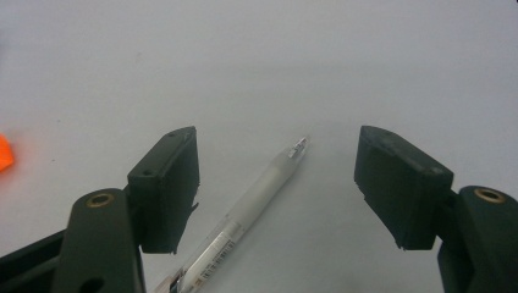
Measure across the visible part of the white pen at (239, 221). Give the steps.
Real size ~ 1.3 cm
Opposite edges: (229, 212), (248, 230)
Size in the image = sqrt((248 - 229)**2 + (230 - 212)**2) = 26 px
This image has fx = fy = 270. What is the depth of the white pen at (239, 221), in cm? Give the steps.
Distance = focal length * real size / size in the image = 270 * 1.3 / 26 = 13.5 cm
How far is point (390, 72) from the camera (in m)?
0.156
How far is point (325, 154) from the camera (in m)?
0.138
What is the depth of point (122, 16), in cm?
19.7
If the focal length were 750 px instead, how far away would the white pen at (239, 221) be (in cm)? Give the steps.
Distance = focal length * real size / size in the image = 750 * 1.3 / 26 = 37.5 cm
